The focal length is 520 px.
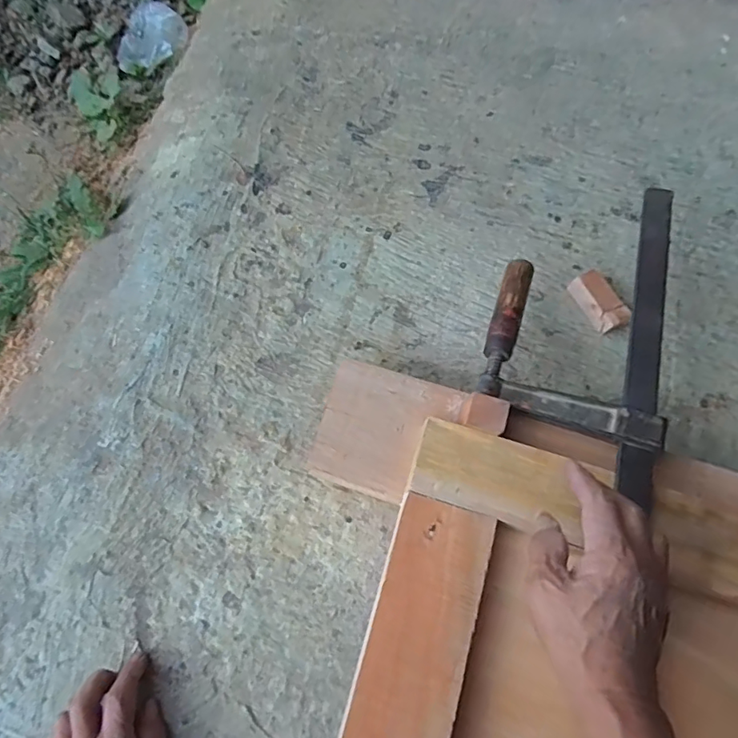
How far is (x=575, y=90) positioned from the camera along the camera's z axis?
2.450ft

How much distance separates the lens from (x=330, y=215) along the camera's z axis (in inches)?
25.74

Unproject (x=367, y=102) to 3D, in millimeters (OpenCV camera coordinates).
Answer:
(-5, -376, 725)

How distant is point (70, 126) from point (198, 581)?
0.777m

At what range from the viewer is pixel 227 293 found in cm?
61.0

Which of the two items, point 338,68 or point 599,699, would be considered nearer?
point 599,699

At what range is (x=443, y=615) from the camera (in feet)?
1.381

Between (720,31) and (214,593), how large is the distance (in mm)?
1032

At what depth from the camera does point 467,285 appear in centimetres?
63.2

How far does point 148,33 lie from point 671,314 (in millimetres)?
977

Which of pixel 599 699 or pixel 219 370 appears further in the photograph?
pixel 219 370

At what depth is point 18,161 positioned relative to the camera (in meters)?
0.789

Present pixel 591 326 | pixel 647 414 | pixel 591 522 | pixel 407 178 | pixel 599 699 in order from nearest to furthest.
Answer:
pixel 599 699 → pixel 591 522 → pixel 647 414 → pixel 591 326 → pixel 407 178

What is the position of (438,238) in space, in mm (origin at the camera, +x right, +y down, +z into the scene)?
(83, -163, 652)

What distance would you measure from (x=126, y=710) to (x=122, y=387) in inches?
12.21

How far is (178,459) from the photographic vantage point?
54.1cm

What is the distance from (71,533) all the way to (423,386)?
388 mm

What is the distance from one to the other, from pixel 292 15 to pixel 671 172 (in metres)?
0.585

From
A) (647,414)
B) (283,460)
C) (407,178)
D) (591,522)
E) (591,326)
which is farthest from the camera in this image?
(407,178)

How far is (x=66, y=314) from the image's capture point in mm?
647

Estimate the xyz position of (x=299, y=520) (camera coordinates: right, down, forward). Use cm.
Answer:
(-7.4, 15.6, 53.1)

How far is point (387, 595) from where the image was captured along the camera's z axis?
0.426 m

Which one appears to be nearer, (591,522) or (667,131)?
(591,522)
